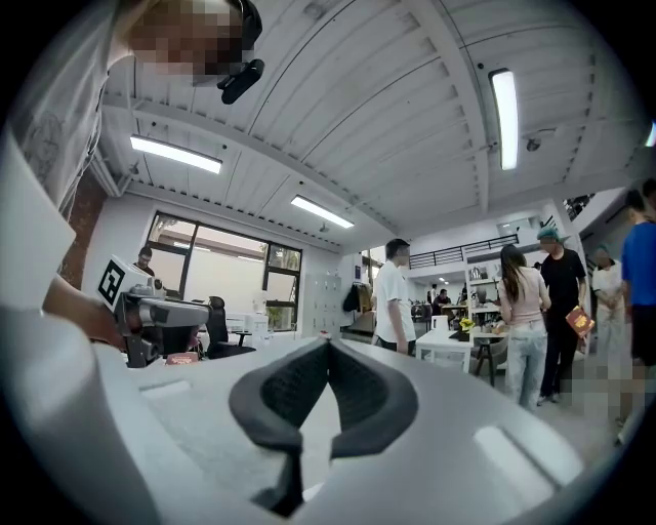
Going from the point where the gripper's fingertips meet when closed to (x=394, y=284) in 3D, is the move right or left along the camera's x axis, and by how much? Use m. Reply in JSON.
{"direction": "right", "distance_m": 0.556}

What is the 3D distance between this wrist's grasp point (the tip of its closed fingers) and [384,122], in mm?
1972

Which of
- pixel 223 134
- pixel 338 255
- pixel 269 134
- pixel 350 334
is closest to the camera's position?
pixel 223 134

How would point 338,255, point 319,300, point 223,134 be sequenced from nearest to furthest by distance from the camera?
point 223,134, point 319,300, point 338,255

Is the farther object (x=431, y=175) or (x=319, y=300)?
(x=319, y=300)

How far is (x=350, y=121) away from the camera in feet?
4.169

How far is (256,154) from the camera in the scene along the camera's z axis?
1466mm

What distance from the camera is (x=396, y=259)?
1447 millimetres

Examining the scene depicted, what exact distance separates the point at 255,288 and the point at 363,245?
3043 millimetres

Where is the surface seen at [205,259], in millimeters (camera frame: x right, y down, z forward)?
(-2602, -33, 2735)

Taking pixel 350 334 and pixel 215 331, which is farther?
pixel 350 334

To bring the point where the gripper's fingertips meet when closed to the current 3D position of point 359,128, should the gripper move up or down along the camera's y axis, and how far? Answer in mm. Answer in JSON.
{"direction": "up", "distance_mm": 1485}

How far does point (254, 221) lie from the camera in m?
3.203

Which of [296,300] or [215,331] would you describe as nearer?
[215,331]

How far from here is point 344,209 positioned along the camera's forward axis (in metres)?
2.940

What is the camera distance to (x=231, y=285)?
3033 mm

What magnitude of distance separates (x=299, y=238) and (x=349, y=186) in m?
2.078

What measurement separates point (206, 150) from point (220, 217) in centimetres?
164.1

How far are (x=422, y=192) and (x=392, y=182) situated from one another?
2.037 feet

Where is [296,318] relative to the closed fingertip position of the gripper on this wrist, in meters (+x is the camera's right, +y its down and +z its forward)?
(-0.865, 1.459, 3.813)

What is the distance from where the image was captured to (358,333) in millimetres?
4020

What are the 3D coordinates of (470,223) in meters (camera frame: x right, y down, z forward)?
(2.820, -0.769, 2.399)

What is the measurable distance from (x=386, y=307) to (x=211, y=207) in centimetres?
349.6

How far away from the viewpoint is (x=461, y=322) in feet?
5.120

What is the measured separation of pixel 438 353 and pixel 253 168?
407.6cm

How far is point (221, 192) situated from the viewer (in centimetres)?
232.8

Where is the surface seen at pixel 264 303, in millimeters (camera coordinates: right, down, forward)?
(-1271, 817, 2858)
